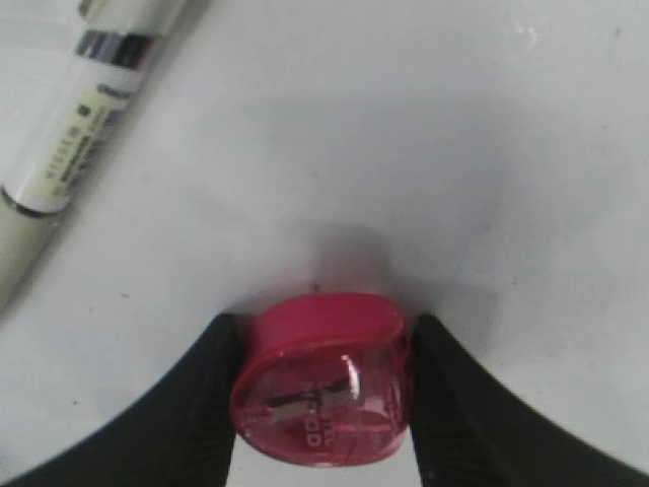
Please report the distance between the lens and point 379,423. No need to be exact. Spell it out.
eleven centimetres
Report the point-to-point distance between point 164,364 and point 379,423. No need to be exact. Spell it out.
five centimetres
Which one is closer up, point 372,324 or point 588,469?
point 588,469
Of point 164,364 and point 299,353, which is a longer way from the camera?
point 164,364
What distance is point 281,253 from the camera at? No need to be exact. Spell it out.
eleven centimetres
